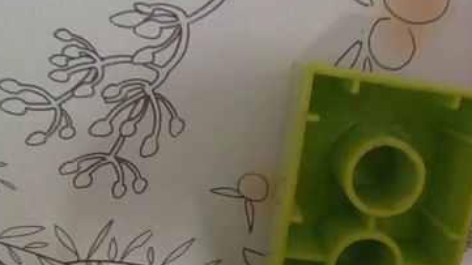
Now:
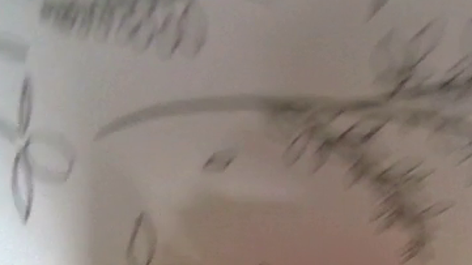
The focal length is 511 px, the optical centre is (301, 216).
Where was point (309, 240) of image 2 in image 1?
out of view
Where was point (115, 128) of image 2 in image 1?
out of view
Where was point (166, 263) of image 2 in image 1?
out of view
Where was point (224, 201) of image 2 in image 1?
out of view
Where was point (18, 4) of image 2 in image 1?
out of view
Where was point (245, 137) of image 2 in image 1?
out of view
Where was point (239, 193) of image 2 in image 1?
out of view
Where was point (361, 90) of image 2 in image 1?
out of view
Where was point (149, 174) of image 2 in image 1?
out of view
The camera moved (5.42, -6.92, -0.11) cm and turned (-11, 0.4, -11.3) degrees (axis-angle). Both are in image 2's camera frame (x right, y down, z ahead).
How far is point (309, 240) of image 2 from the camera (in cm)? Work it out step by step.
In image 1: out of view, so can't triangulate
Depth ~ 8.0 cm
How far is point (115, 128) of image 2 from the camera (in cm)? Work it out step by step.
In image 1: out of view, so can't triangulate
Depth ~ 6.9 cm
